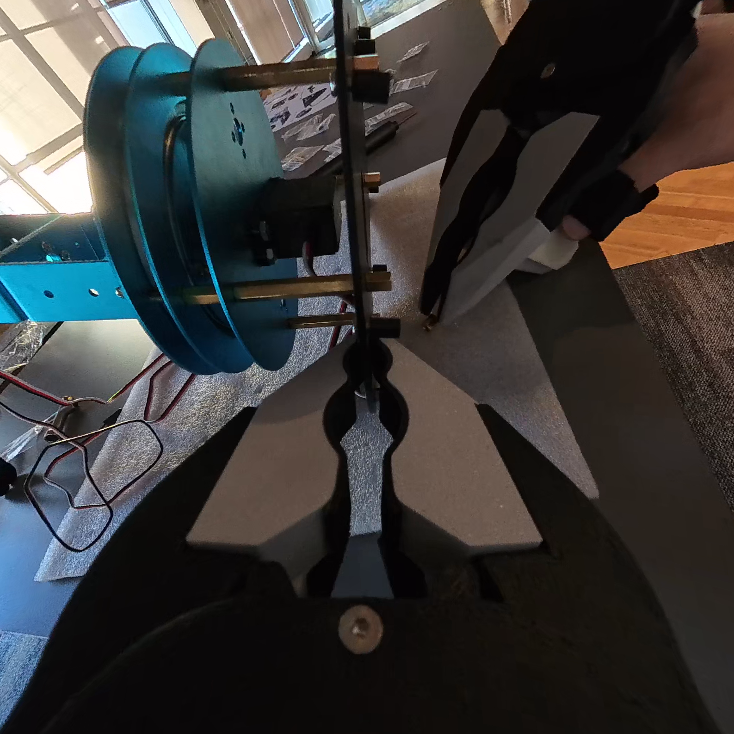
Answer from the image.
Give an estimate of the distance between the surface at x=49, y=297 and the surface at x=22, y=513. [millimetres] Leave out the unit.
200
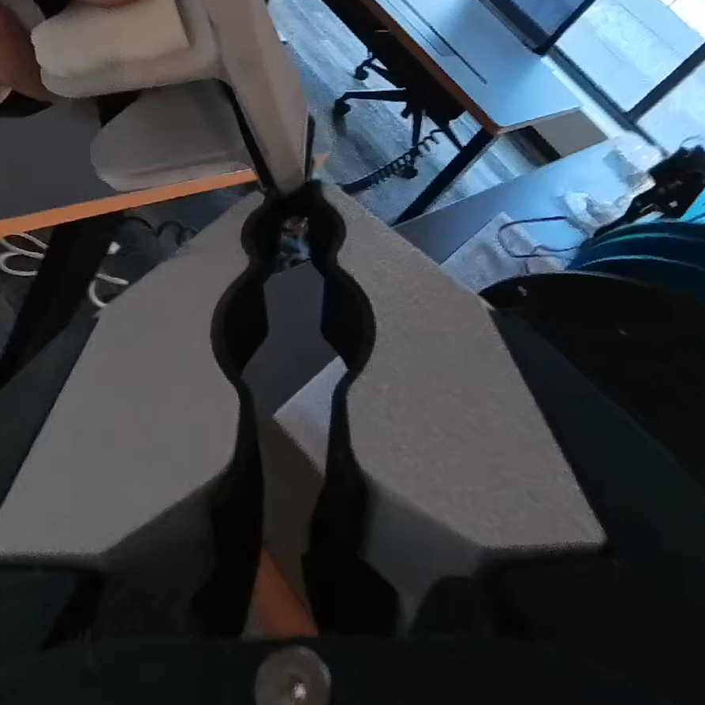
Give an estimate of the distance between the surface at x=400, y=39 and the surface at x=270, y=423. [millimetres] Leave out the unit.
1666
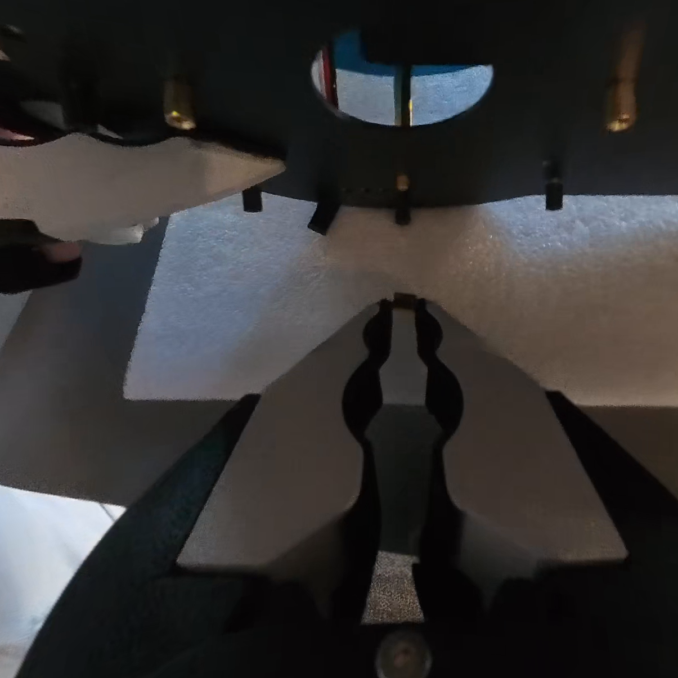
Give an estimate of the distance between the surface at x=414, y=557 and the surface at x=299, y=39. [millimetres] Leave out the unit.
135
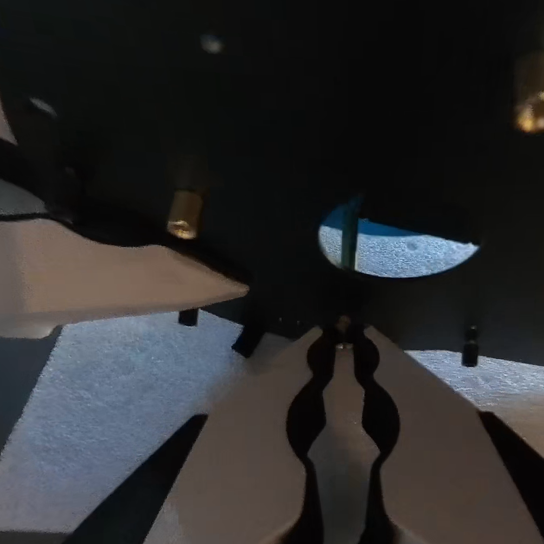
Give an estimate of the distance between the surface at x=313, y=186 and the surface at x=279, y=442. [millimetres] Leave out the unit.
53
